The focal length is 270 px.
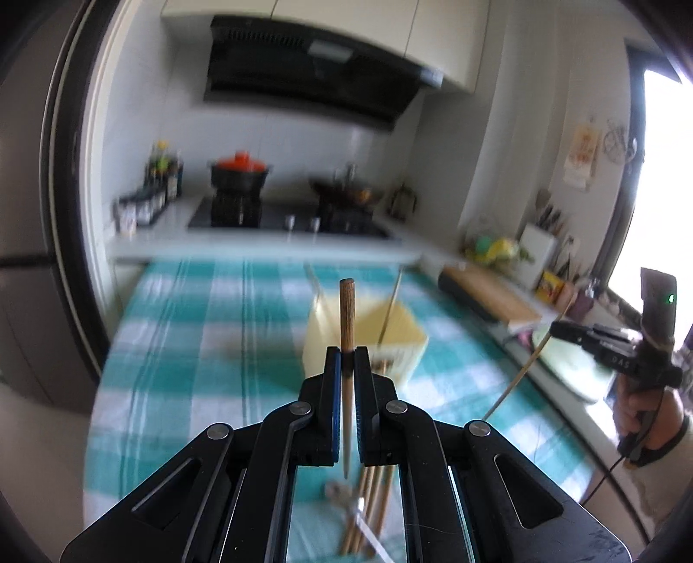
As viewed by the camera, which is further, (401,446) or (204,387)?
(204,387)

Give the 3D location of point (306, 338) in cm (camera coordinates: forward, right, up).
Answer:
(42.6, -6.1, -8.4)

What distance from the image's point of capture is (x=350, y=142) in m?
1.174

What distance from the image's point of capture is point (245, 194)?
850 millimetres

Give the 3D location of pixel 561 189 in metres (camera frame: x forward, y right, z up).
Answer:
(0.821, 0.952, 0.426)

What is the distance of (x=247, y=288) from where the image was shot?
606 mm

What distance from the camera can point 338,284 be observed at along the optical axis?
71.4 centimetres

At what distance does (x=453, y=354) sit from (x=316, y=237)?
535 millimetres

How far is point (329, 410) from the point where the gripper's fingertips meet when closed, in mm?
51

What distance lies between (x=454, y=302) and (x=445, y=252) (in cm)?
31.4

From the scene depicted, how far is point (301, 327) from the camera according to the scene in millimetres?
532

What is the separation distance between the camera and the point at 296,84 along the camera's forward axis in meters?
0.829

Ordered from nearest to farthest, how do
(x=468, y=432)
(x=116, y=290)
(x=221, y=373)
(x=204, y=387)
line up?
(x=468, y=432) → (x=204, y=387) → (x=221, y=373) → (x=116, y=290)

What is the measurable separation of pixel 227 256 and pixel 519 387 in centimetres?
81.1

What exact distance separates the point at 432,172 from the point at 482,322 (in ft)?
2.651

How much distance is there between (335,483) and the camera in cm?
27.1

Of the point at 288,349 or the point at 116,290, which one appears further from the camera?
the point at 116,290

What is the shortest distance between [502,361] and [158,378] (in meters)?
0.726

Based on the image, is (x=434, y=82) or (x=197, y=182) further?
(x=197, y=182)

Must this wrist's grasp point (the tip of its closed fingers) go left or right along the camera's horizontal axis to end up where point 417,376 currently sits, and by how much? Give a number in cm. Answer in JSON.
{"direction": "right", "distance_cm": 14.0}

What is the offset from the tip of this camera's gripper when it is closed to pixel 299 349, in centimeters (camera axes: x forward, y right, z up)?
(34.7, -8.2, -8.0)

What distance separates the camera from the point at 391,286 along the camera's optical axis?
0.776m

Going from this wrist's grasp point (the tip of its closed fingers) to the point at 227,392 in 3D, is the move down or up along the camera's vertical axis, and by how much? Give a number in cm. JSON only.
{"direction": "down", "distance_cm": 12.5}

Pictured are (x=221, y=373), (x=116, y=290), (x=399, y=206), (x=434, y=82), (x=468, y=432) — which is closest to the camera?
(x=468, y=432)

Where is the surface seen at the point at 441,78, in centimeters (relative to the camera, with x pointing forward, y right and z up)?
(77.6, 38.7, 83.2)

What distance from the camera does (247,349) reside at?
444mm

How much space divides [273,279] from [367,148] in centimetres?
91.9
